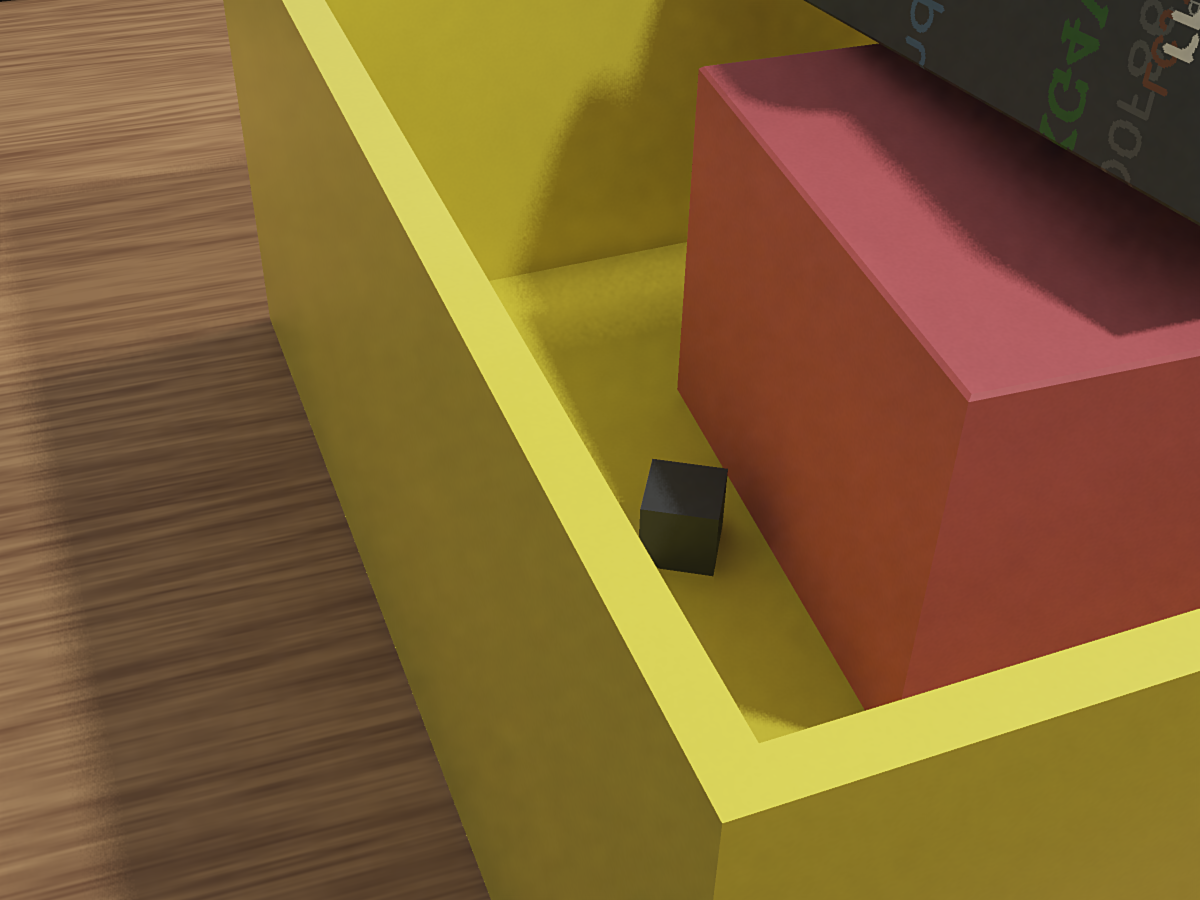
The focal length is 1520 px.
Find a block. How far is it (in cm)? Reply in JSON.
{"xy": [683, 516], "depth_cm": 31.2}
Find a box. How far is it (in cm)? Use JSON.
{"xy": [939, 368], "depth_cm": 23.8}
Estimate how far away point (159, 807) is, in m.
0.278
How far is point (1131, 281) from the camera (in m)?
0.256
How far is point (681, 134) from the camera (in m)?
0.398
